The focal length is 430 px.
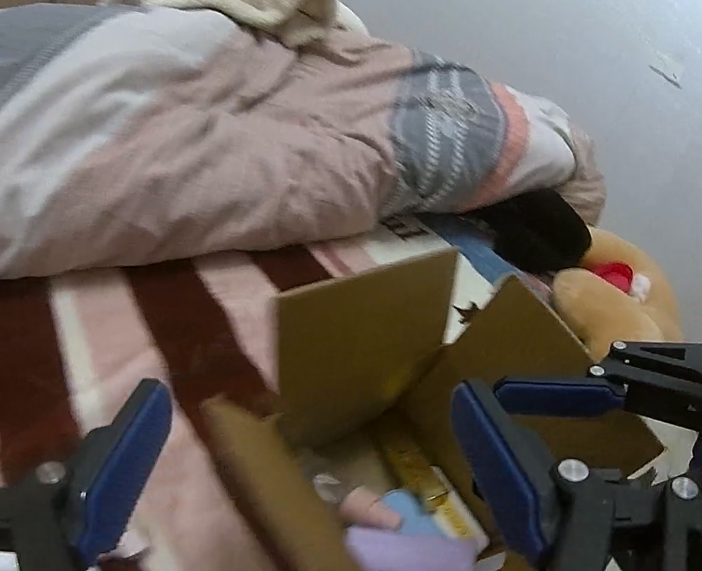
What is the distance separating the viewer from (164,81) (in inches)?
16.81

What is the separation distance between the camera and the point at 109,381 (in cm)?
29.2

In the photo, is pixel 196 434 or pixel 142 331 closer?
pixel 196 434

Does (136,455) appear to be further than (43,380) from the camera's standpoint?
No

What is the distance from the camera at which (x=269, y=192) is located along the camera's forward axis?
1.407ft

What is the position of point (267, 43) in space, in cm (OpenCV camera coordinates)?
(-14.3, -43.6, 68.0)

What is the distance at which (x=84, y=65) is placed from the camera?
0.346 m

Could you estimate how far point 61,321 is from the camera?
1.060 feet

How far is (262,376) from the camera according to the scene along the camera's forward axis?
0.344 meters

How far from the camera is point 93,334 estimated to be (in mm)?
325

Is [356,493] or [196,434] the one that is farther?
[196,434]

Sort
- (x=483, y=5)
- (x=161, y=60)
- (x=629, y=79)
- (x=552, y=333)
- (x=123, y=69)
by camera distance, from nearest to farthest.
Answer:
(x=552, y=333)
(x=123, y=69)
(x=161, y=60)
(x=629, y=79)
(x=483, y=5)

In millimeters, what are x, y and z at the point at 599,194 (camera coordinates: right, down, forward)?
(468, -162, 695)

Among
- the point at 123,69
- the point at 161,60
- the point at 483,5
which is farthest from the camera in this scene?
the point at 483,5

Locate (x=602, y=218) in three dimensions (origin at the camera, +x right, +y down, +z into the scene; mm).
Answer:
(1185, -295, 1752)

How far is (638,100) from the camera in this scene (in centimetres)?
145.0

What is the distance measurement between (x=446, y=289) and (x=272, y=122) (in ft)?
1.261

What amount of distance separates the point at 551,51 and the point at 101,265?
2092 millimetres

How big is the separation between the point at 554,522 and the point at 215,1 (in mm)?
732

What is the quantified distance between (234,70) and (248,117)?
90mm

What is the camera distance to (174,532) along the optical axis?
23.5 centimetres

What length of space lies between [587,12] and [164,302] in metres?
2.106

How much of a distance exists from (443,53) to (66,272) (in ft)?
7.630
